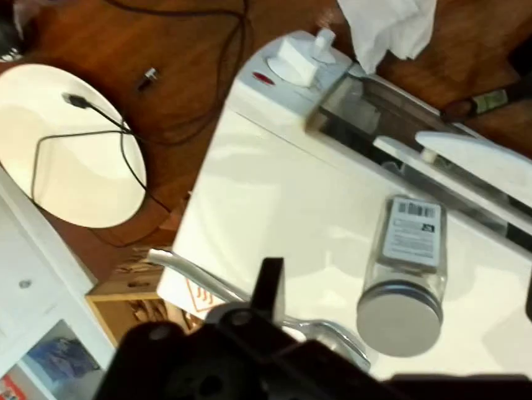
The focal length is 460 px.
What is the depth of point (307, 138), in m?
0.30
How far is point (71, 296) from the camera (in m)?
1.86
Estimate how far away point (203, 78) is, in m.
0.51
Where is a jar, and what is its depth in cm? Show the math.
Location: (399, 306)
Opposite edges: (367, 269), (445, 285)
Size in pixels = sqrt((445 - 367)^2 + (285 - 269)^2) = 80 px
Real size: about 4.2 cm
Depth = focal length * real size / size in pixels = 460 * 4.2 / 80 = 24.1 cm
